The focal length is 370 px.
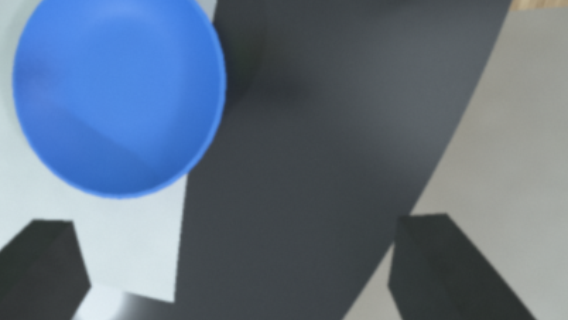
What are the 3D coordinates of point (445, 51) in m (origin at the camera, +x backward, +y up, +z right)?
(-0.231, 0.073, 0.110)

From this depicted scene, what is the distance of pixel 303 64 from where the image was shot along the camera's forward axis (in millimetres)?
230

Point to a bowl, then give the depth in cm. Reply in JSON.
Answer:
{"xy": [119, 81], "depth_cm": 22.2}

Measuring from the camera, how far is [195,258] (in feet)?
0.870

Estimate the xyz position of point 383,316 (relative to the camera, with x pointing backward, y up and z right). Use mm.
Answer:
(-716, -325, 210)

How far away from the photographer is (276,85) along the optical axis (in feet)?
0.764

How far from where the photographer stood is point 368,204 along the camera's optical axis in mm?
259

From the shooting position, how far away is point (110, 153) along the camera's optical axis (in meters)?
0.231

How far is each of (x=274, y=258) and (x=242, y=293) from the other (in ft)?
0.135

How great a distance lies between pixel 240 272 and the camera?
10.63 inches

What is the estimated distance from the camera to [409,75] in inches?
9.23

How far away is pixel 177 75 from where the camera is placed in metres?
0.223
